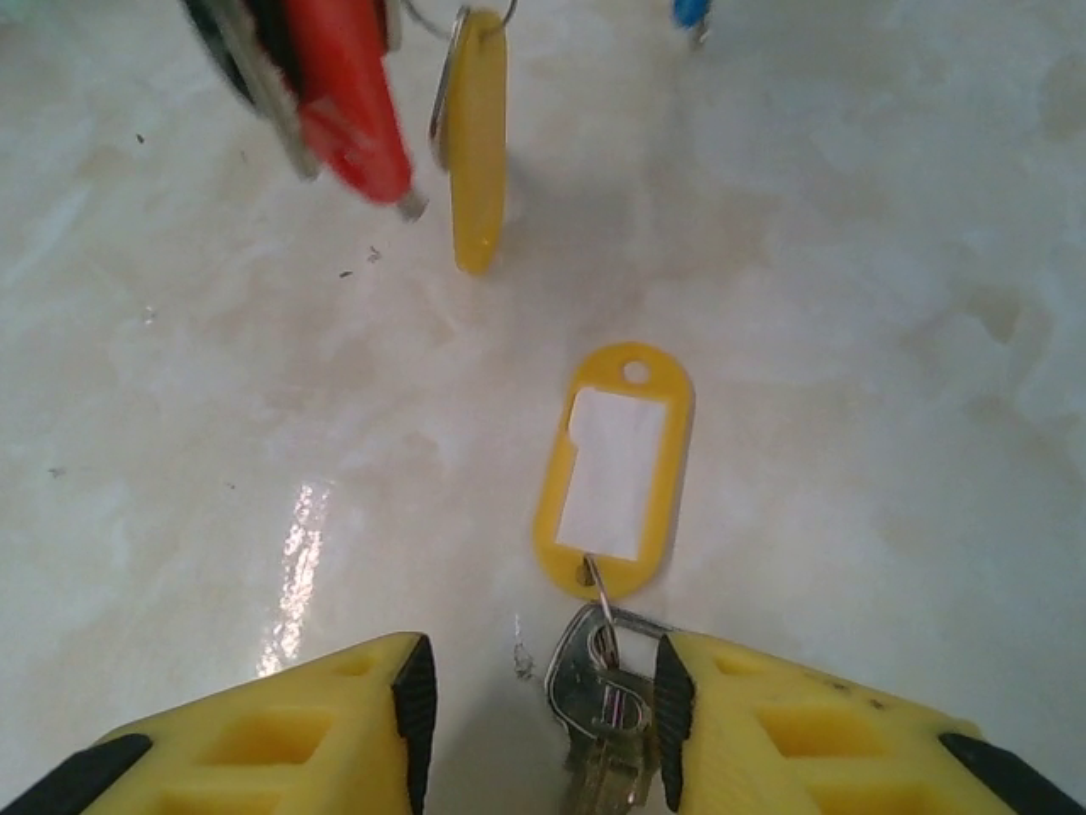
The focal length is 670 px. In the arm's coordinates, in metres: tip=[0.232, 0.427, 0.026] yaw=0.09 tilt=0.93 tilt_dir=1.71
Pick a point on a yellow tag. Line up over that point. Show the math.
Yellow tag: pixel (615, 474)
Where the gripper would land: (552, 677)
Error right in the image: about 0.012 m
Error up in the image: about 0.033 m
Image right, in the arm's axes = (cos(yaw), sin(yaw)) = (cos(0.09), sin(0.09)) = (0.996, 0.090)
Image up, in the arm's axes = (-sin(yaw), cos(yaw)) = (-0.090, 0.996)
Move = error right * image right + error up * image up = 0.012 * (0.996, 0.090) + 0.033 * (-0.090, 0.996) = (0.009, 0.034) m
Goal = tip + move = (0.232, 0.427) + (0.009, 0.034) = (0.241, 0.461) m
Distance to move = sqrt(0.009^2 + 0.034^2) = 0.035 m
Lined up before moving (within 0.02 m)? 0.035 >= 0.02, so no
